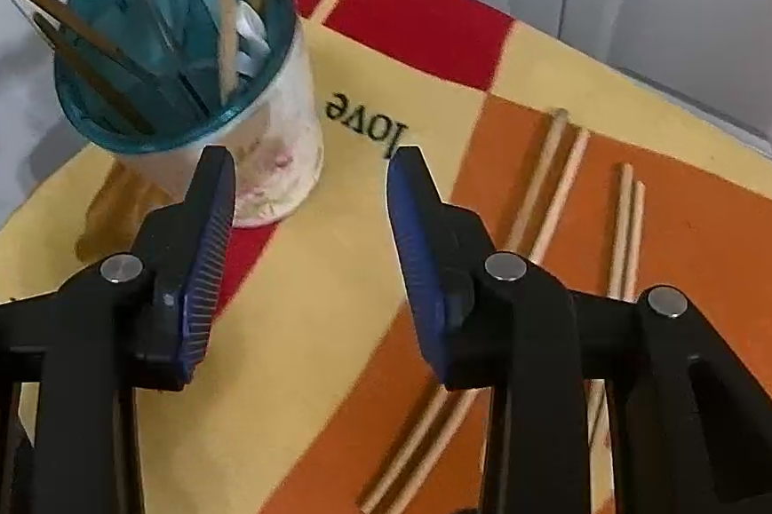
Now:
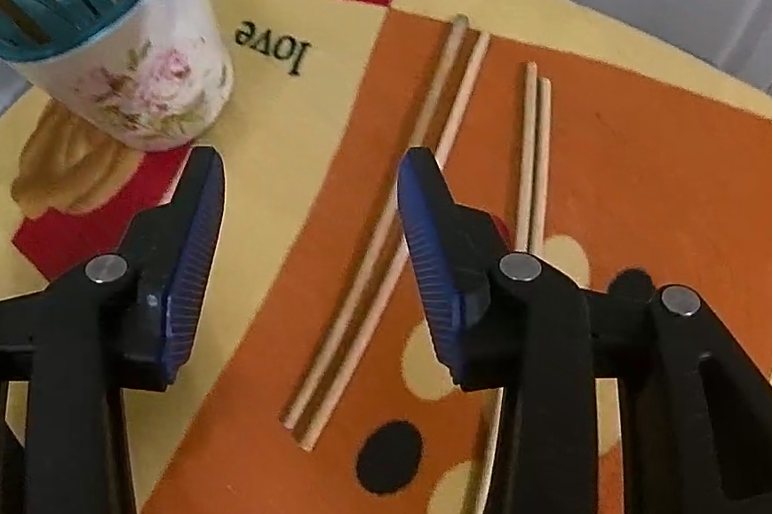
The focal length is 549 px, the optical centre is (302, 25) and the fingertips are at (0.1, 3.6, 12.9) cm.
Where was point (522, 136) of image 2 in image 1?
[614, 238]
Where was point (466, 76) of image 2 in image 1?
[565, 175]
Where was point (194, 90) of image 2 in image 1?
[285, 167]
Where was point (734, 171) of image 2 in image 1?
out of view
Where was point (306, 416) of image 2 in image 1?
[383, 503]
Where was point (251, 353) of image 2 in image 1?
[332, 442]
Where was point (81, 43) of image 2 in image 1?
[188, 140]
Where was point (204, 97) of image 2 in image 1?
[295, 174]
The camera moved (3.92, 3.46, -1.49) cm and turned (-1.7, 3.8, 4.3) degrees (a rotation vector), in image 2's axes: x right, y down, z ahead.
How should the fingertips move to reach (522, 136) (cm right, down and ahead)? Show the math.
In image 1: (614, 238)
Lens distortion: too large to triangulate
Estimated depth ≈ 26.1 cm
Right of the camera ≈ 11.3 cm
Down from the camera ≈ 5.7 cm
From the fingertips = (right, down, depth) − fingertips = (11.3, 5.7, 26.1) − (0.1, 3.6, 12.9) = (11.2, 2.1, 13.2) cm
If I closed now, would that point be between the fingertips? no
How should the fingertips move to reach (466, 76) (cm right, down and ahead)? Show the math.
In image 1: (565, 175)
Lens distortion: too large to triangulate
Estimated depth ≈ 28.4 cm
Right of the camera ≈ 8.8 cm
Down from the camera ≈ 2.7 cm
From the fingertips = (right, down, depth) − fingertips = (8.8, 2.7, 28.4) − (0.1, 3.6, 12.9) = (8.7, -0.9, 15.5) cm
If I closed now, would that point be between the fingertips? no
